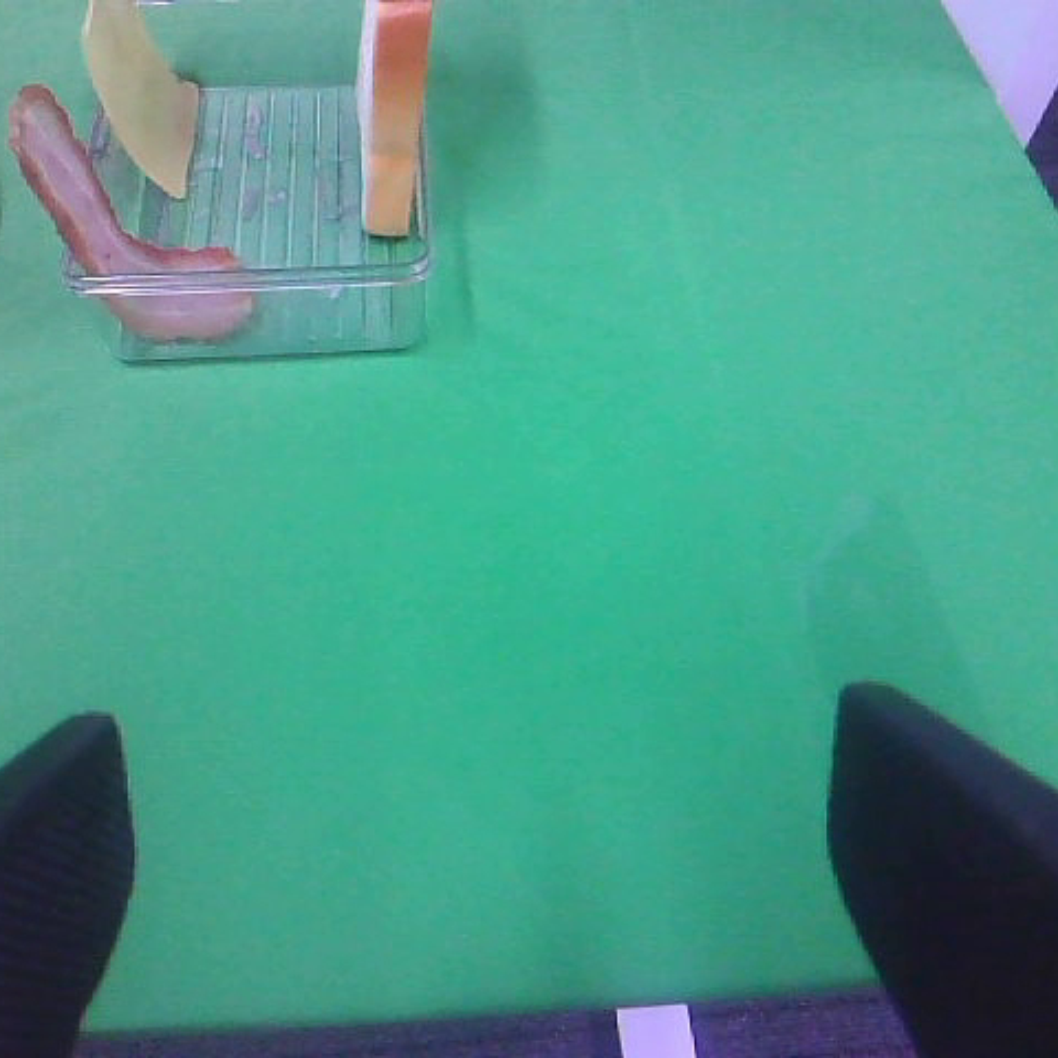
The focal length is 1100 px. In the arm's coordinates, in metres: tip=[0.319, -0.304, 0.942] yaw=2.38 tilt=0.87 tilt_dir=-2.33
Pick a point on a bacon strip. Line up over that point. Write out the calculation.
Bacon strip: at (54, 159)
Going straight down, the gripper lands at: (451, 973)
Offset right in the picture: about -0.139 m
Offset up in the picture: about 0.260 m
Picture right, in the arm's axes = (cos(yaw), sin(yaw)) = (cos(2.38), sin(2.38)) = (-0.724, 0.690)
Picture up, in the arm's axes = (-sin(yaw), cos(yaw)) = (-0.690, -0.724)
Move = offset right * picture right + offset up * picture up = -0.139 * (-0.724, 0.690) + 0.260 * (-0.690, -0.724) = (-0.079, -0.284) m
New position = tip + move = (0.319, -0.304) + (-0.079, -0.284) = (0.240, -0.588) m
Length of the move = sqrt((-0.079)^2 + (-0.284)^2) = 0.295 m
Already lined up (within 0.02 m)? 0.295 >= 0.02, so no
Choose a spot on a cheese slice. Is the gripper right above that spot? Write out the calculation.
Cheese slice: at (391, 78)
Going straight down, the gripper lands at: (451, 973)
Offset right in the picture: about -0.021 m
Offset up in the picture: about 0.295 m
Picture right, in the arm's axes = (cos(yaw), sin(yaw)) = (cos(2.38), sin(2.38)) = (-0.724, 0.690)
Picture up, in the arm's axes = (-sin(yaw), cos(yaw)) = (-0.690, -0.724)
Move = offset right * picture right + offset up * picture up = -0.021 * (-0.724, 0.690) + 0.295 * (-0.690, -0.724) = (-0.188, -0.228) m
New position = tip + move = (0.319, -0.304) + (-0.188, -0.228) = (0.131, -0.532) m
Length of the move = sqrt((-0.188)^2 + (-0.228)^2) = 0.296 m
Lined up (within 0.02 m)? 0.296 >= 0.02, so no
